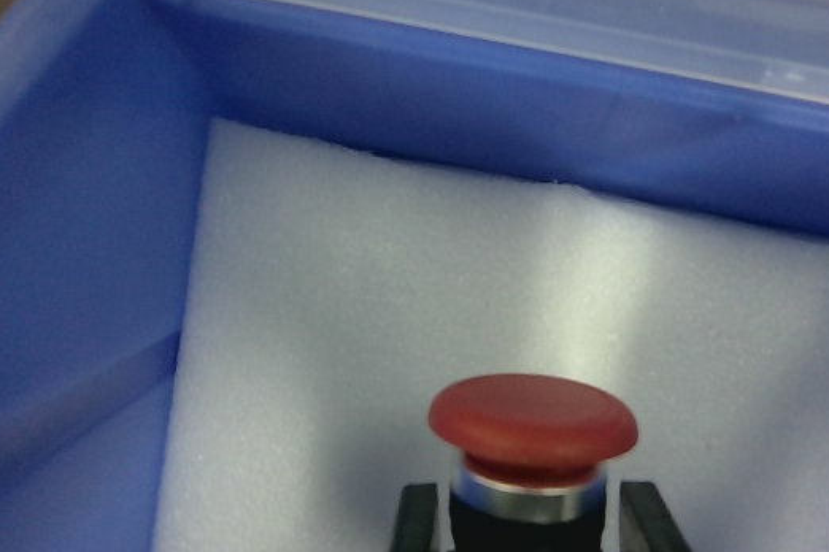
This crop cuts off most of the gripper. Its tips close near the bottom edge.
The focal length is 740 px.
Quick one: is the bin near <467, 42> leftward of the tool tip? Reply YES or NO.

YES

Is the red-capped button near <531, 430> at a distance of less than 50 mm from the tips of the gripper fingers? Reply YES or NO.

YES

